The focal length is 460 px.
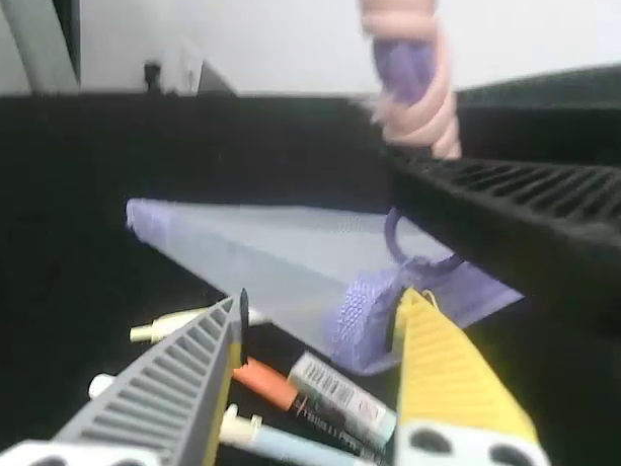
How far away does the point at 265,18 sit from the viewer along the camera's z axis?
3.106 feet

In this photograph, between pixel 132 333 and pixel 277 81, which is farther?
pixel 277 81

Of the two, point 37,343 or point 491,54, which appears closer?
point 37,343

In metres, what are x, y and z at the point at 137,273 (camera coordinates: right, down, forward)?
(-0.125, 0.029, 0.329)

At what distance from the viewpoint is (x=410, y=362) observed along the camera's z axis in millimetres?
98

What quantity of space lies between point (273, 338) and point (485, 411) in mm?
226

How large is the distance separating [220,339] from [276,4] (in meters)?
0.952

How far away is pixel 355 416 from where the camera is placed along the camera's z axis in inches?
8.99

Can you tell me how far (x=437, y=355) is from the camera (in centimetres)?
10.0

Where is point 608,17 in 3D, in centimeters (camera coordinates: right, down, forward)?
(40.4, -29.2, 62.2)

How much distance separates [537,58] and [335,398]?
0.649 m

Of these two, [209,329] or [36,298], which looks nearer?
[209,329]

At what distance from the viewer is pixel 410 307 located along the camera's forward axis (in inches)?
4.75

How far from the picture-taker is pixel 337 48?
913 millimetres

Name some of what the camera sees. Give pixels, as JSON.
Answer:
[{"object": "white pen", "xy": [286, 447]}, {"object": "pouch", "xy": [276, 255]}, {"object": "yellow-tipped pen", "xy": [174, 325]}]

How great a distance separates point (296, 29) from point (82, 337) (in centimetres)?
81.9

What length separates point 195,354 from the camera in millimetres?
101

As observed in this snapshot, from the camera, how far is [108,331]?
0.283 meters
